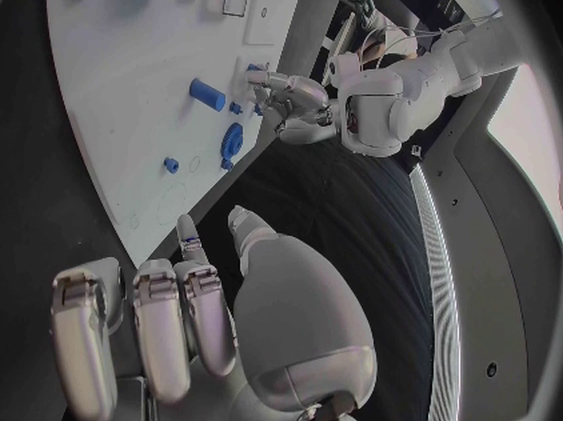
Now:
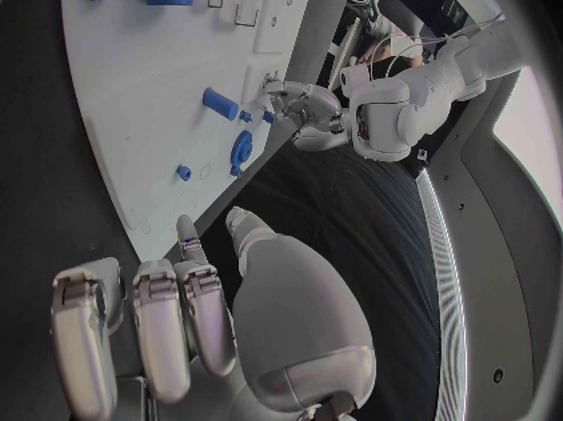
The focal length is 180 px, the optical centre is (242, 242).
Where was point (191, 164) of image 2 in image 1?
[179, 157]
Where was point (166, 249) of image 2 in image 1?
[155, 244]
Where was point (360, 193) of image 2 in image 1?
[354, 188]
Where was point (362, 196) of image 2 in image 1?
[356, 190]
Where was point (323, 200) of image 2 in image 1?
[317, 194]
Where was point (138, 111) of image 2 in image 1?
[122, 103]
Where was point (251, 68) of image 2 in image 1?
[241, 59]
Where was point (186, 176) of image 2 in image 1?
[173, 169]
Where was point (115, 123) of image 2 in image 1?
[99, 115]
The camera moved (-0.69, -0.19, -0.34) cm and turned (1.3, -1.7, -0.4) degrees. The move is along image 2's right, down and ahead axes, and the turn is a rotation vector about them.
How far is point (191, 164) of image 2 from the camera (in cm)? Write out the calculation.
Same point in image 1: (179, 157)
Lens distortion: too large to triangulate
Depth by eye ≈ 20.9 cm
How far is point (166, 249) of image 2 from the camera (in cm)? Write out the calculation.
Same point in image 1: (155, 244)
Lens distortion: too large to triangulate
Depth by eye ≈ 28.2 cm
